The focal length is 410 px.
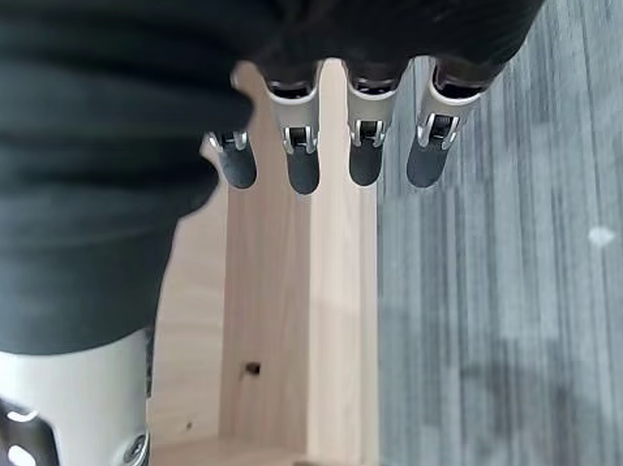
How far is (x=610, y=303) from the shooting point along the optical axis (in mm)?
564

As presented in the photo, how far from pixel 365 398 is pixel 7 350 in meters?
0.668

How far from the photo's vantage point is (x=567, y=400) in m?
0.558

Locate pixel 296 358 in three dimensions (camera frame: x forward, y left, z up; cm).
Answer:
(71.8, 2.6, -22.5)

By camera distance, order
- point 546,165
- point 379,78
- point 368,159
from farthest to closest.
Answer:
point 546,165, point 368,159, point 379,78

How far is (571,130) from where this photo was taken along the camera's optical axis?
0.644 meters

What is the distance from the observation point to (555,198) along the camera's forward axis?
63.1cm

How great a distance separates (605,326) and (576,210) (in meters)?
0.162

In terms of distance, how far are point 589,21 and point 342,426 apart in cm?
71.6

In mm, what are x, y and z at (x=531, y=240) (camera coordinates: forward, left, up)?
(633, -320, -13)

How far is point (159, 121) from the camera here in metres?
0.051

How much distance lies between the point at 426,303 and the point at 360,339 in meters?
0.126

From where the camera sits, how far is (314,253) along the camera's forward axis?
0.754 meters

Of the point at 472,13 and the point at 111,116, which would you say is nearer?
the point at 111,116

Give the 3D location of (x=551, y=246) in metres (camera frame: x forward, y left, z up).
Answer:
(0.617, -0.341, -0.022)

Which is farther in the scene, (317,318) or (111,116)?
(317,318)

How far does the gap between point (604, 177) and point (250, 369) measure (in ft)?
2.088

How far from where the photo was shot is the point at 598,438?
1.738 ft

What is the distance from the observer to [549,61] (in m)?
0.685

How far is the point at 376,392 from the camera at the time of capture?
2.250ft

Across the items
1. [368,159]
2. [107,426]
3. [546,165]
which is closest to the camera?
[107,426]

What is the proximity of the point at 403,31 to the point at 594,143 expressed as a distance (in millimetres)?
673

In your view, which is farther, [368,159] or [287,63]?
[368,159]
